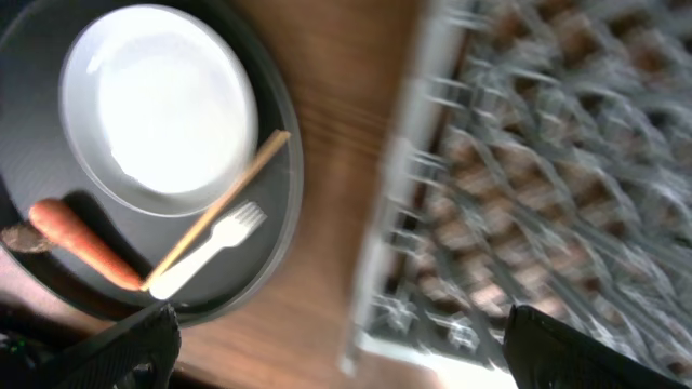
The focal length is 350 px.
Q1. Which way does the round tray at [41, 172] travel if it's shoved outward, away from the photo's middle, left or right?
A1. left

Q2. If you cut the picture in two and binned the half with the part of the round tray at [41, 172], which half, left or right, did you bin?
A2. left

